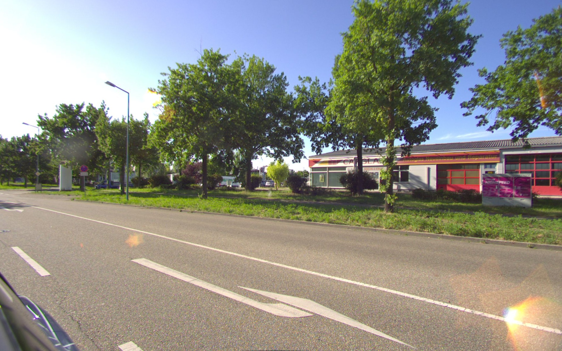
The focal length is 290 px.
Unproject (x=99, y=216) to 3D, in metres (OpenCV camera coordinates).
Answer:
(-8.31, 1.91, 13.71)

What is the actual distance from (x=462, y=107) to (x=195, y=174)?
53100 millimetres

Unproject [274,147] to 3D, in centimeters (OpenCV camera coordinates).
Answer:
(-20, -227, 2527)

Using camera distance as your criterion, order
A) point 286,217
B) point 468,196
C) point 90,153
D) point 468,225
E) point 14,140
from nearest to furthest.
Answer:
point 468,225 → point 286,217 → point 468,196 → point 90,153 → point 14,140

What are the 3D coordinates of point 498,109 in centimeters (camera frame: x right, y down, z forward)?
(1292, -368, 1705)

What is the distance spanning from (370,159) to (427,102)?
21170mm

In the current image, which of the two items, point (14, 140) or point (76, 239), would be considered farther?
point (14, 140)

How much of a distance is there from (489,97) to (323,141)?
32.7 ft

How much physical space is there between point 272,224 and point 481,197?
529 inches

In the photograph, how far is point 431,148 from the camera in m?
31.0

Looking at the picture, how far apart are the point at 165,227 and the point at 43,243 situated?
3732 mm

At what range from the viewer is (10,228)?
31.4 ft

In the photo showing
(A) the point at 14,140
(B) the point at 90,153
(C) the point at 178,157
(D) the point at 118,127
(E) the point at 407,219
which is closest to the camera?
(E) the point at 407,219

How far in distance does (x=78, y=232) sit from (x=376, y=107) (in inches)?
429

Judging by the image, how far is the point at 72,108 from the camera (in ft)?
112

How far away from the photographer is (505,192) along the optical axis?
14.9 m

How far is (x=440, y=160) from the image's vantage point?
28009mm

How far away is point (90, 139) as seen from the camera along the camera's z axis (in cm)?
3292

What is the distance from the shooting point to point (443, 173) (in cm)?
2814

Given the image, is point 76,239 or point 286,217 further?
point 286,217

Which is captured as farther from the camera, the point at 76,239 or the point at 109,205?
the point at 109,205

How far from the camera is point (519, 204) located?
14460mm

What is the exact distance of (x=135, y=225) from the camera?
10669 mm
